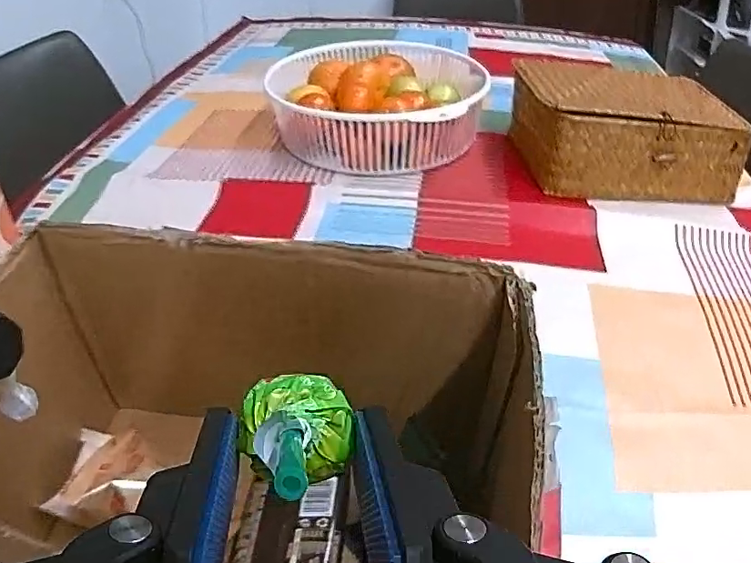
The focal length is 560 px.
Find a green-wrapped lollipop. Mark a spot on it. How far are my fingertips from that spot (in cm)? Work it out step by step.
Where the fingertips would meet: at (299, 426), depth ≈ 12.9 cm
Green-wrapped lollipop: at (294, 435), depth ≈ 11.1 cm
Forward = object depth - fingertip depth = 11.1 - 12.9 = -1.8 cm
Right of the fingertips ≈ -0.1 cm
Down from the fingertips ≈ -0.3 cm
Distance = √(forward² + right² + down²) = √((-1.8)² + (-0.1)² + (-0.3)²) = 1.8 cm
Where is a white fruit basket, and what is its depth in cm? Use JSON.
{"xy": [360, 144], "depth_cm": 53.6}
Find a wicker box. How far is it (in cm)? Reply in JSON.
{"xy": [597, 131], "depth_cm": 45.8}
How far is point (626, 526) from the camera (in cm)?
25.2
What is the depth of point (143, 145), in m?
0.672
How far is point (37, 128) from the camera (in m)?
0.875
